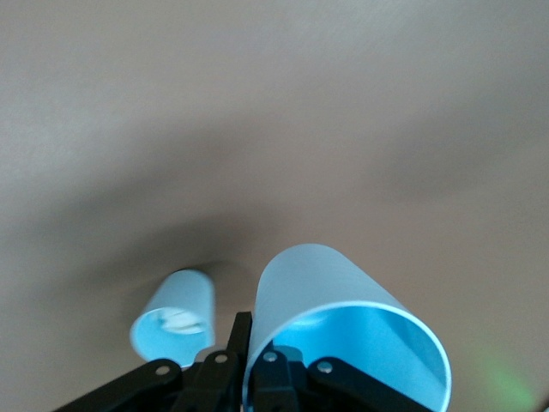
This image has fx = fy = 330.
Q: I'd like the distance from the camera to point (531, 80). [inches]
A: about 12.9in
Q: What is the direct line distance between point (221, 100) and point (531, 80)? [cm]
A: about 30.8cm
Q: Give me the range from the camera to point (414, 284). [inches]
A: about 16.3in
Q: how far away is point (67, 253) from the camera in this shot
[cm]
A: about 37.5cm
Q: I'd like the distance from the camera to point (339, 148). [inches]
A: about 13.7in
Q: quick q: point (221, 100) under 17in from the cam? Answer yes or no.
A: yes
